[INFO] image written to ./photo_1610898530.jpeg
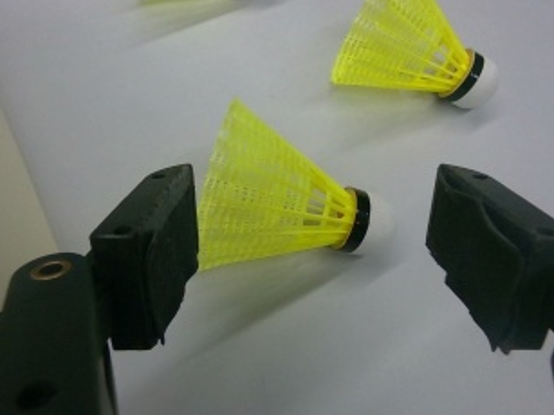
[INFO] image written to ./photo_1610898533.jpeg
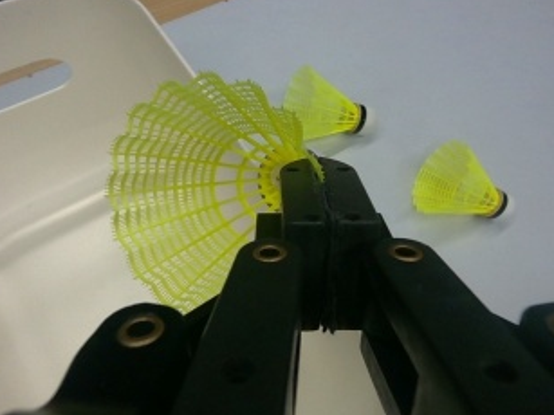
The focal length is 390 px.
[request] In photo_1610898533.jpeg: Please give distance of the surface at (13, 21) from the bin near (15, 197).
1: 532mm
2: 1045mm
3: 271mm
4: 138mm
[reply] 4
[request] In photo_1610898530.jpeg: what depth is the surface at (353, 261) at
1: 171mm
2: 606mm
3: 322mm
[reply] 1
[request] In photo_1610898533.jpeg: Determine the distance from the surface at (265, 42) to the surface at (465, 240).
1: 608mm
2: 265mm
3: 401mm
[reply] 2
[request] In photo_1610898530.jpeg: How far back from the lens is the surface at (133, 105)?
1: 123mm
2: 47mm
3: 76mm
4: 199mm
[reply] 4
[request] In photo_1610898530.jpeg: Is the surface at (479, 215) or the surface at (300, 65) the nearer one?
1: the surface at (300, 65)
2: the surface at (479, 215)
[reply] 2
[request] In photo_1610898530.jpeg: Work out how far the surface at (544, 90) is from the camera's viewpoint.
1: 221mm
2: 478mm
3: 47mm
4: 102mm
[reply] 1
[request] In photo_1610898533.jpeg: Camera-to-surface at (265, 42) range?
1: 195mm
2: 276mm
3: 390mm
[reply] 3
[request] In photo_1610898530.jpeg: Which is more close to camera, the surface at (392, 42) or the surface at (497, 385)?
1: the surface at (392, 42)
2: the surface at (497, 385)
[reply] 2
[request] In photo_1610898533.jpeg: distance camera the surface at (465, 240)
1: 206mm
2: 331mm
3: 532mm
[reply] 2
